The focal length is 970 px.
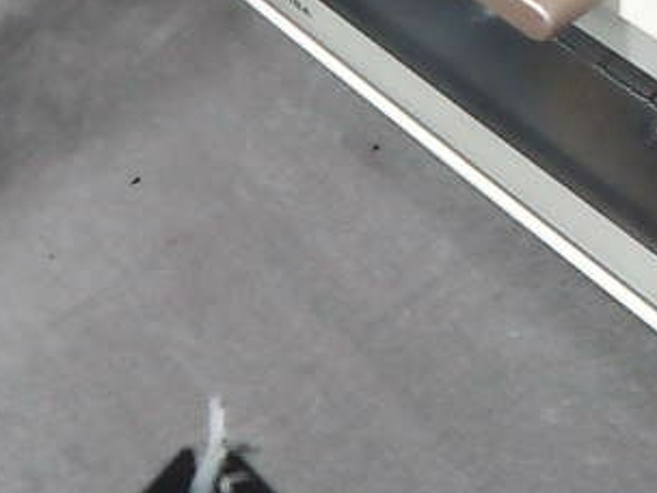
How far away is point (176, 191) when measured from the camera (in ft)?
1.59

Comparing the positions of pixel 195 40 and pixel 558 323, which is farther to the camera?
pixel 195 40

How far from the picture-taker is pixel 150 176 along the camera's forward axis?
0.49 metres

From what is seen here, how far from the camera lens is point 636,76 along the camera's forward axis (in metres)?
0.32

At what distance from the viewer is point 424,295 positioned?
0.45 meters

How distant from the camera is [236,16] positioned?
533 mm

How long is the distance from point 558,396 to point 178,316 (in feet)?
0.56

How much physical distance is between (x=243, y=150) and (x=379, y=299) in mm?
108

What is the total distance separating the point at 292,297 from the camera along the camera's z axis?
45.1cm

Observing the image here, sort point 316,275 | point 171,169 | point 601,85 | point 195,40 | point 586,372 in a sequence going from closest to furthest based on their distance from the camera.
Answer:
point 601,85
point 586,372
point 316,275
point 171,169
point 195,40

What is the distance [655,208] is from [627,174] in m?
0.01

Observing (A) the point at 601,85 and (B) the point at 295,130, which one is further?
(B) the point at 295,130

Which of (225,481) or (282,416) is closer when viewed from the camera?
(225,481)

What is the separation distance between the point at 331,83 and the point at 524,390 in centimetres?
18.6

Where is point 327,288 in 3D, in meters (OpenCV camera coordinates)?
(0.000, 0.020, 0.452)

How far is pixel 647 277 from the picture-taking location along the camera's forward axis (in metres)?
0.39

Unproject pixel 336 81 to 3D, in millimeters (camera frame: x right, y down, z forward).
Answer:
(3, -85, 507)

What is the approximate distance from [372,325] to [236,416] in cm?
7.3

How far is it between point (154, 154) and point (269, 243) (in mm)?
82

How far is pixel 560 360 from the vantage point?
427 mm

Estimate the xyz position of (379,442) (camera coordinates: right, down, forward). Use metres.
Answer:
(0.021, 0.083, 0.416)

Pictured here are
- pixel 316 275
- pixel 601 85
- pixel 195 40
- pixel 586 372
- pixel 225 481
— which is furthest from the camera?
pixel 195 40

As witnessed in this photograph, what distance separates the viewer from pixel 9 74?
1.737 feet
